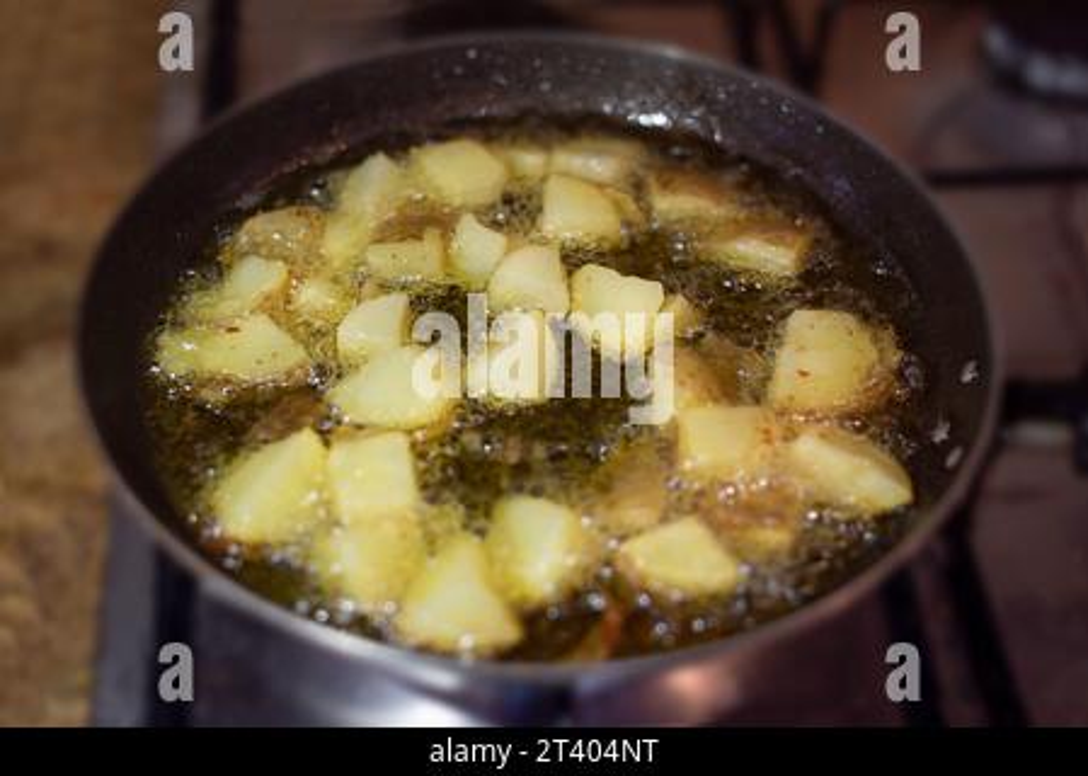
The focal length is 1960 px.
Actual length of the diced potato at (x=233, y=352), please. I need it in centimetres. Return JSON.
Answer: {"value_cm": 4}
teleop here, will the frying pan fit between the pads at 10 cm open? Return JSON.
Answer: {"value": false}
